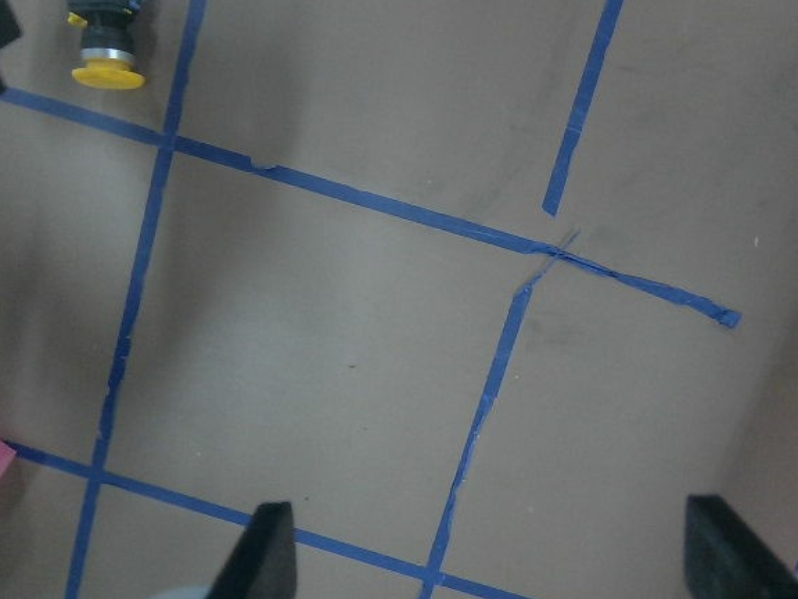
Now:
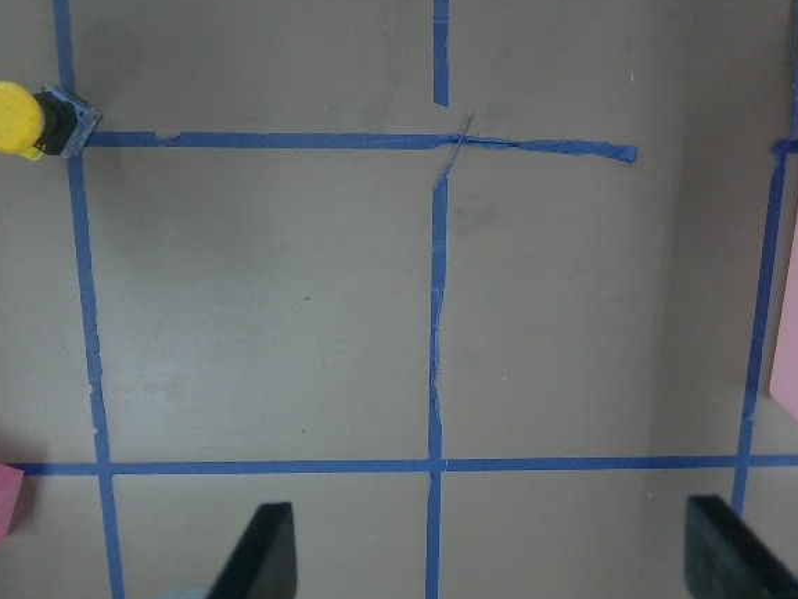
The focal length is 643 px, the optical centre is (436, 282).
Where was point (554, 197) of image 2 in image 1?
[638, 340]
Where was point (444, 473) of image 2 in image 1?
[437, 587]
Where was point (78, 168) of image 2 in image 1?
[164, 170]
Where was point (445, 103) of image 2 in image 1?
[552, 212]
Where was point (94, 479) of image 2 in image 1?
[83, 481]
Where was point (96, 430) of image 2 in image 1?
[99, 434]
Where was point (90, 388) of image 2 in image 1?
[107, 390]
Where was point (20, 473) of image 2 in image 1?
[11, 453]
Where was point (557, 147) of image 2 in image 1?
[656, 290]
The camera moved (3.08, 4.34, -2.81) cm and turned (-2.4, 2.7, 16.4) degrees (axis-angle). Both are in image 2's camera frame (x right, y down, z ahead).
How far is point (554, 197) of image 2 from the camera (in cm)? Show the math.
Match in image 1: (638, 340)
Lens distortion: small
With the camera's turn undone = (638, 340) rotated by (2.4, -2.7, -16.4) degrees = (610, 259)
Shift in y = 259 − 197 = 62 px
Pixels from centre = 259 − 282 = -23 px
Depth = (focal length × move down − pixels from centre × move ahead) / shift = (643 × 4.34 − (-23) × (-2.81)) / 62 = (2790.62 − 64.63) / 62 = 2725.99 / 62 = 44.0 cm
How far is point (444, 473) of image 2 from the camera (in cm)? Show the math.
Match in image 1: (437, 587)
Lens distortion: small
With the camera's turn undone = (437, 587) rotated by (2.4, -2.7, -16.4) degrees = (488, 546)
Shift in y = 546 − 473 = 73 px
Pixels from centre = 546 − 282 = 264 px
Depth = (focal length × move down − pixels from centre × move ahead) / shift = (643 × 4.34 − 264 × (-2.81)) / 73 = (2790.62 − (-741.84)) / 73 = 3532.46 / 73 = 48.4 cm
